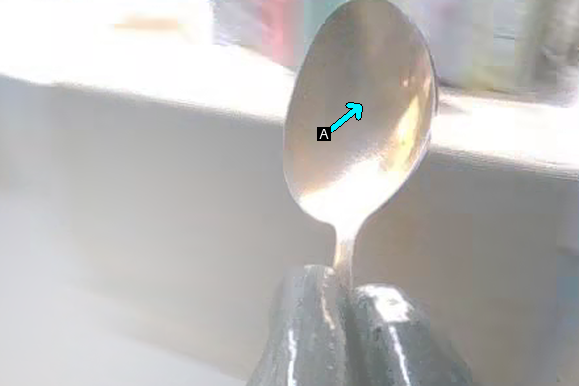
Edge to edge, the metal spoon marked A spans 1.4 inches.
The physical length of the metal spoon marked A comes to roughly 2.2 inches.
